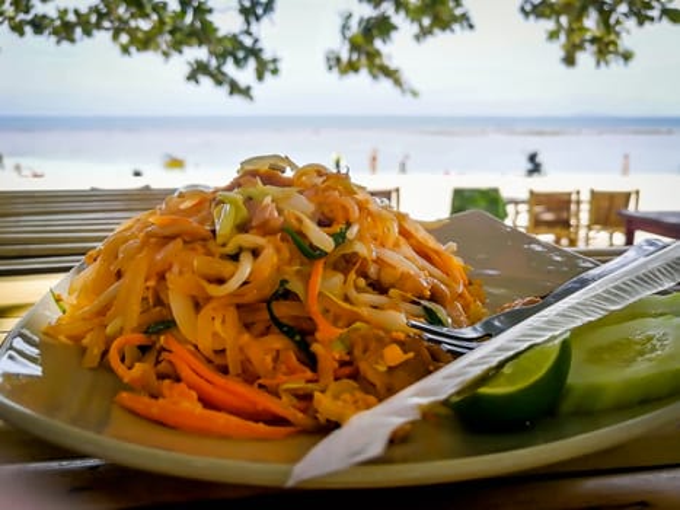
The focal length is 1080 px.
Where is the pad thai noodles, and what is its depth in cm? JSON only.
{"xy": [264, 305], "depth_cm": 40.2}
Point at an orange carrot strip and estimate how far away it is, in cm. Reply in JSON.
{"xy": [198, 418], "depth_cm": 32.6}
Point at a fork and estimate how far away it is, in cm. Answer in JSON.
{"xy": [524, 312], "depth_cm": 38.4}
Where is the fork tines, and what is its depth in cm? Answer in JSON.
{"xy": [443, 337], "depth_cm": 37.0}
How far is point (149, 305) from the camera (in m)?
0.418
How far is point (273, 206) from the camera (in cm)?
42.2
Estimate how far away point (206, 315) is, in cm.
39.3
